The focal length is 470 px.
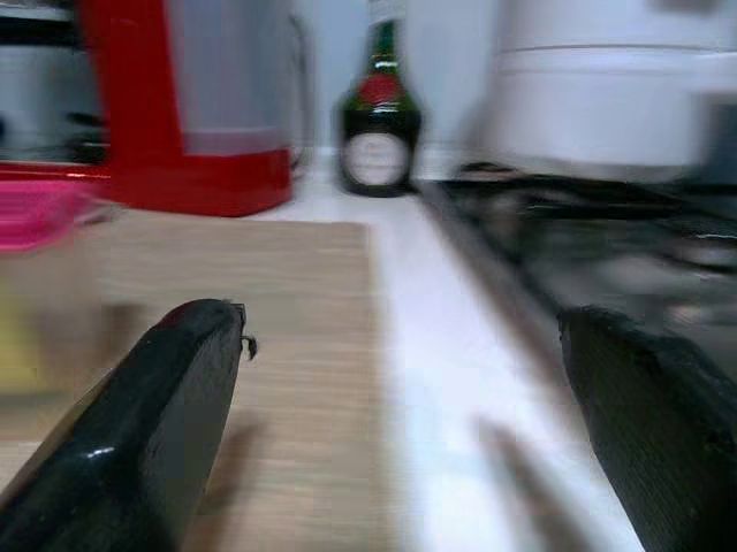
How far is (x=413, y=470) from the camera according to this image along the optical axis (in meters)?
0.132

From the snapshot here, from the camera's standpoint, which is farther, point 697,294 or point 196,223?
point 196,223

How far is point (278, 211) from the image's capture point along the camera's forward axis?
443 mm

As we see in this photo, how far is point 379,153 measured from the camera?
488 mm

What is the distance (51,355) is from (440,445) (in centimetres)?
12.5

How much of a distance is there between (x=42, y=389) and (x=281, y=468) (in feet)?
0.276

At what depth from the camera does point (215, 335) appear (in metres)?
0.080

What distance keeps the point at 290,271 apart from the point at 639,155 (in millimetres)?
283

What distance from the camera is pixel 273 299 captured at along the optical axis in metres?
0.238

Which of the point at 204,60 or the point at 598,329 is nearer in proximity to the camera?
the point at 598,329

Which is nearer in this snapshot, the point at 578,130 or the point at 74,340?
the point at 74,340

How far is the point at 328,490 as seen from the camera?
0.120 m

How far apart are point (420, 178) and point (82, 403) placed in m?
0.533

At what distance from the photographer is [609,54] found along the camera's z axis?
33.7 cm

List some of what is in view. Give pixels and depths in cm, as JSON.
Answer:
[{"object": "dark green bottle", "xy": [378, 121], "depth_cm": 47.9}]

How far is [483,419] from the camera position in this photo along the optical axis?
15.5 cm

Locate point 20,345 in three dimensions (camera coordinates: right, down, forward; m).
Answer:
(-0.103, 0.023, 0.139)

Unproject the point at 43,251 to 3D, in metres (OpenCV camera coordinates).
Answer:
(-0.093, -0.005, 0.135)
